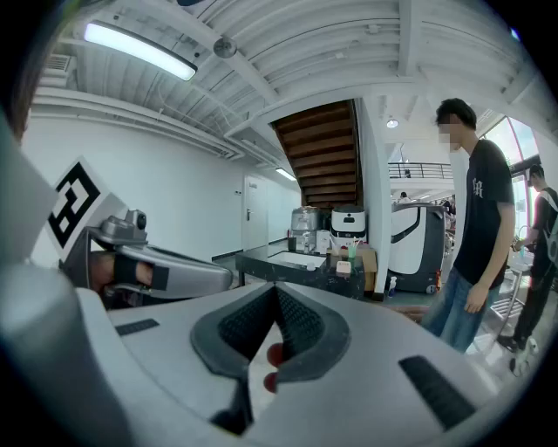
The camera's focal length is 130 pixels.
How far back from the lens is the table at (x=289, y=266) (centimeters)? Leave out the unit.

86.0

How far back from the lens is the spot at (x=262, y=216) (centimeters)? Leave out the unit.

402.5

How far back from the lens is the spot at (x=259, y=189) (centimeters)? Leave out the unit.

388.3

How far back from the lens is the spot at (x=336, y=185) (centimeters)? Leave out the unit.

282.9

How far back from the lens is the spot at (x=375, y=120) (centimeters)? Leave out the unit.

107.7

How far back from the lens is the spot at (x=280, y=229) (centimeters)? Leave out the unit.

481.6

